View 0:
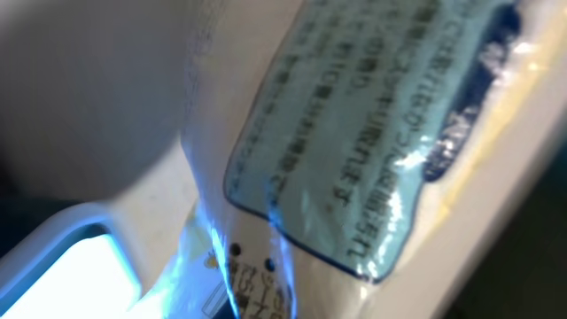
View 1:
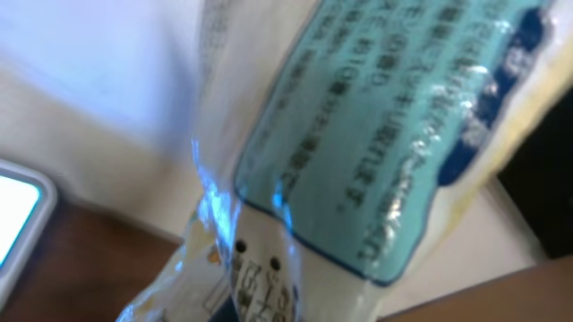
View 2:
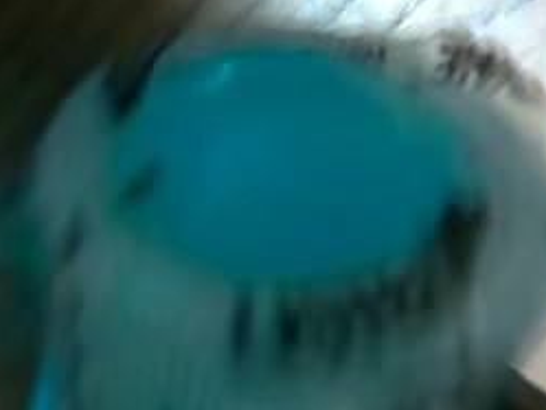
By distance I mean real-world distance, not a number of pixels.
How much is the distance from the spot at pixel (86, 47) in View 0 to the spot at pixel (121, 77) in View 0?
0.8 in
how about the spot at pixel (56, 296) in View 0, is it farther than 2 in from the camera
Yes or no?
Yes
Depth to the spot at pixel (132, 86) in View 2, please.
2.9 in
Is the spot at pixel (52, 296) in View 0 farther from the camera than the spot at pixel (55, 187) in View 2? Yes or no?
Yes
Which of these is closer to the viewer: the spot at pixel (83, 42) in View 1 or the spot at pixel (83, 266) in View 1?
The spot at pixel (83, 42) in View 1
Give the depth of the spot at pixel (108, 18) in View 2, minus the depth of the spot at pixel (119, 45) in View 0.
-3.0 in
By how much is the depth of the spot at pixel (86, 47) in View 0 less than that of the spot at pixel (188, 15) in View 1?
2.7 in
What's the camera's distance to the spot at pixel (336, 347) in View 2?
3.0 in
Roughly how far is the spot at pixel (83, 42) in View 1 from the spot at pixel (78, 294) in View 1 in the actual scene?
9.7 in
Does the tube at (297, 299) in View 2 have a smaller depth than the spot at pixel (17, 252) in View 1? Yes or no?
Yes
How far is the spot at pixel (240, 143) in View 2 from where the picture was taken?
3.1 in
